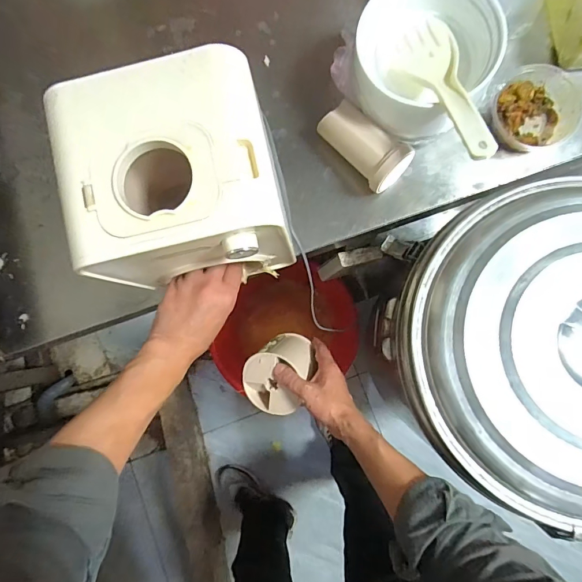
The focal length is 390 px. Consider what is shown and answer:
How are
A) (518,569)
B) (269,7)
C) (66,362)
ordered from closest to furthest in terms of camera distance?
(518,569)
(269,7)
(66,362)

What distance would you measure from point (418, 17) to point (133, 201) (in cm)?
43.1

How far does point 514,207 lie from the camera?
19.26 inches

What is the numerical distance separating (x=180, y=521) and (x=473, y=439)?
40.21 inches

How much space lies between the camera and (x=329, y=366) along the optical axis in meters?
0.573

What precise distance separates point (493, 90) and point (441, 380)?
38.7 cm

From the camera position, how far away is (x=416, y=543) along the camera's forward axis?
390 millimetres

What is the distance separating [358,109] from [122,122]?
326mm

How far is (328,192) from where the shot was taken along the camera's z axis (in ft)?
1.814

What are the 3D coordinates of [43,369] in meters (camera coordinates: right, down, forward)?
(-0.818, 0.260, 1.298)

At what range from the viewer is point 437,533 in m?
0.385

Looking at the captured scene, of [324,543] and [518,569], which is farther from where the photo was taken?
[324,543]

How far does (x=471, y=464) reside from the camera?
0.457m

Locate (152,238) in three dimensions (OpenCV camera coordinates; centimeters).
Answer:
(-10.5, -4.0, 29.9)

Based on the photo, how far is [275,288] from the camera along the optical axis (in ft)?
3.885

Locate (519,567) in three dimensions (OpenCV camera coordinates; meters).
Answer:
(0.205, 0.248, 0.353)

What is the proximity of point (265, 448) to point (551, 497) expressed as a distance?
943mm

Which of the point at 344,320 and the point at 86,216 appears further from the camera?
the point at 344,320

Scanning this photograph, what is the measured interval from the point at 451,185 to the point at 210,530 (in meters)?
1.192

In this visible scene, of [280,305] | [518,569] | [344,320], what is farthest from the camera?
[280,305]

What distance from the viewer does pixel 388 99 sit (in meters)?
0.487

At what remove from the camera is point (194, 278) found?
43.6cm

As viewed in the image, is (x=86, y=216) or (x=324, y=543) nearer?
(x=86, y=216)
